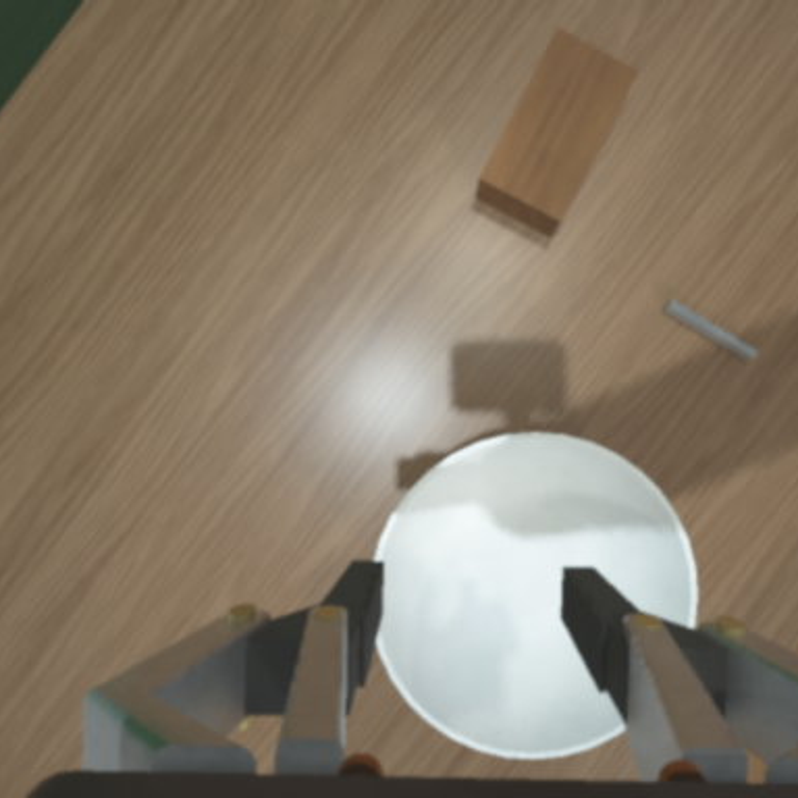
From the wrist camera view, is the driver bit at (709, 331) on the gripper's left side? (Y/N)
N
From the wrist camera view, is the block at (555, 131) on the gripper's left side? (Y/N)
N
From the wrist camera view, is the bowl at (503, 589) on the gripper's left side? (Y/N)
N
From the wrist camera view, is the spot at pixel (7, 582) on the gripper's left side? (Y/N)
Y
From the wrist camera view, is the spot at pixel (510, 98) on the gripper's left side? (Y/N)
N
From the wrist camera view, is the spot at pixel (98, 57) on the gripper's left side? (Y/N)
Y
